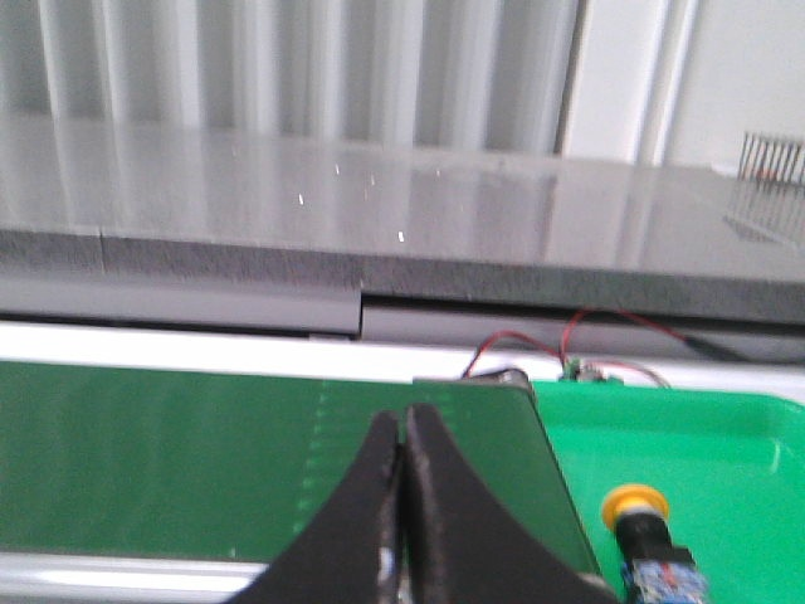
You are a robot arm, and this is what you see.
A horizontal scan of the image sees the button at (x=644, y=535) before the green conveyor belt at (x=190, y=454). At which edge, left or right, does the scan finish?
left

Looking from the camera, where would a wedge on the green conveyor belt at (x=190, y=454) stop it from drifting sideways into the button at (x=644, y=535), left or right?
right

